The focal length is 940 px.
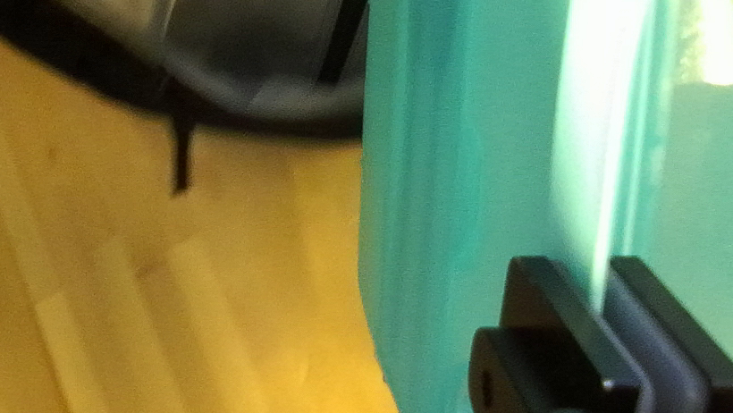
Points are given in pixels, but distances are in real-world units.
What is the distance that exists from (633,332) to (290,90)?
336 mm

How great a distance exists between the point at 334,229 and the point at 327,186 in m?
0.025

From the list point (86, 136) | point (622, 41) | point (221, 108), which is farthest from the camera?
point (86, 136)

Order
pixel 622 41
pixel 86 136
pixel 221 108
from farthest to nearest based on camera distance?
1. pixel 86 136
2. pixel 221 108
3. pixel 622 41

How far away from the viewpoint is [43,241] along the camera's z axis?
0.605 meters

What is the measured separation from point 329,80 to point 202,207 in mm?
142

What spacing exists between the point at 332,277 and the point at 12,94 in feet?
0.858

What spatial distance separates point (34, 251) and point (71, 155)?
71mm

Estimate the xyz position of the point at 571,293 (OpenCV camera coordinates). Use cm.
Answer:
(3.0, 1.3, 14.6)

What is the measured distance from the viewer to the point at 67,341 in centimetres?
59.9

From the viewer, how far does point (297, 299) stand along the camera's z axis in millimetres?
544

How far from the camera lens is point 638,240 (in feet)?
0.504

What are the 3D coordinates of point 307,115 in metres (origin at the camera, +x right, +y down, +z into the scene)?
(-0.029, -0.044, 0.462)

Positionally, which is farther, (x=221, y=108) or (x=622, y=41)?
(x=221, y=108)

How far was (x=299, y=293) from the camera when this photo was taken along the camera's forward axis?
543 millimetres

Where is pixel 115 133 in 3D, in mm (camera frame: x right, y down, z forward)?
(-160, -47, 585)

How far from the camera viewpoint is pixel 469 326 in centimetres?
17.9

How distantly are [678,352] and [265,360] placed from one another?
43.5 cm

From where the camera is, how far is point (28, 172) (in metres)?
0.609

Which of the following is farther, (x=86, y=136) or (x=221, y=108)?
(x=86, y=136)

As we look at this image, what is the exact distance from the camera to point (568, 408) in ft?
0.425

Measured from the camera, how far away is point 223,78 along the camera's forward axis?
1.526ft
